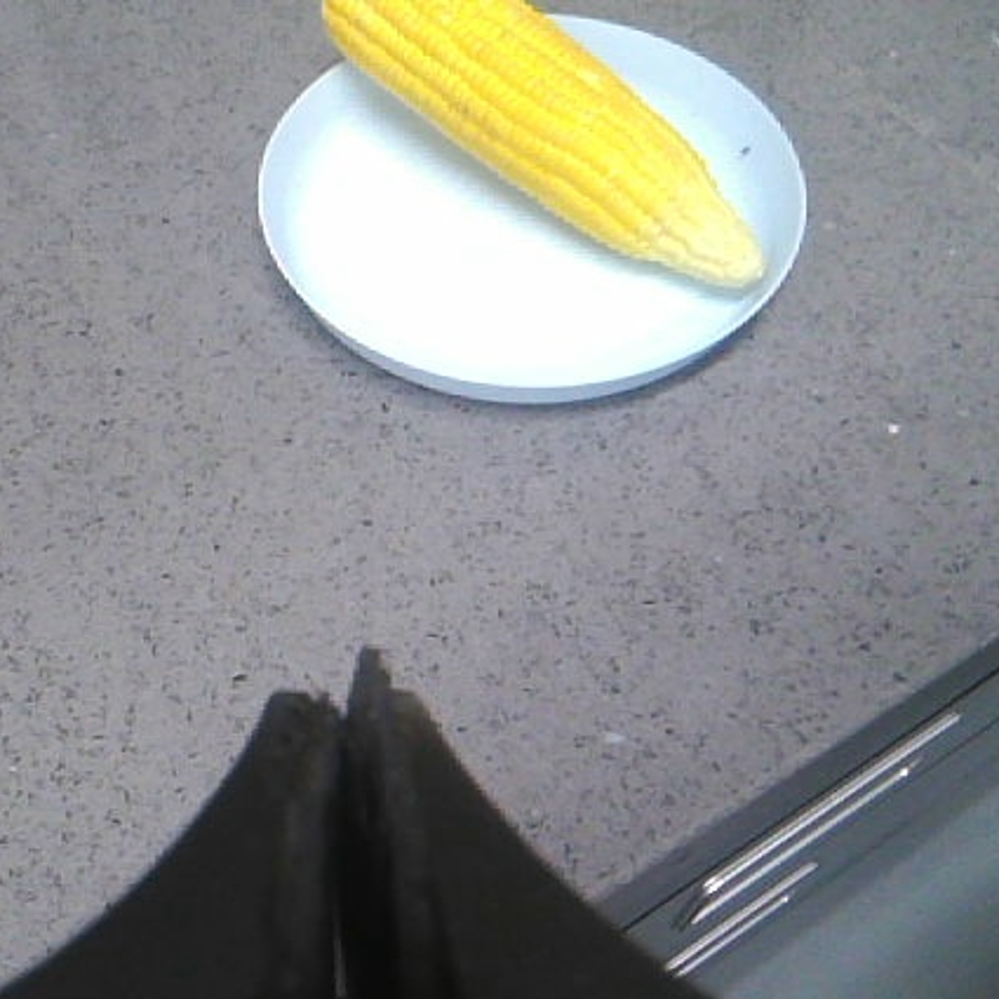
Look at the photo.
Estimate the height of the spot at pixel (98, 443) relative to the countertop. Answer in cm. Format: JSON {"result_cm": 0.0}
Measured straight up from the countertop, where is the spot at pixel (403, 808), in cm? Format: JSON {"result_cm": 19.8}
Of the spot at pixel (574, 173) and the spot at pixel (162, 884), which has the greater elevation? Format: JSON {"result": "spot at pixel (162, 884)"}
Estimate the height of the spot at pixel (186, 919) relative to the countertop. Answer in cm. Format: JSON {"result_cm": 21.2}
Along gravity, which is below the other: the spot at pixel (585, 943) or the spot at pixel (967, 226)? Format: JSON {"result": "spot at pixel (967, 226)"}
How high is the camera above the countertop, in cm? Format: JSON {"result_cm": 28.8}
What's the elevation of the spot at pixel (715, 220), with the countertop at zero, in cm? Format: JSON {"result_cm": 2.7}
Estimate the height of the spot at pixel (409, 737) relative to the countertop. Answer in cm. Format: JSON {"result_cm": 18.7}
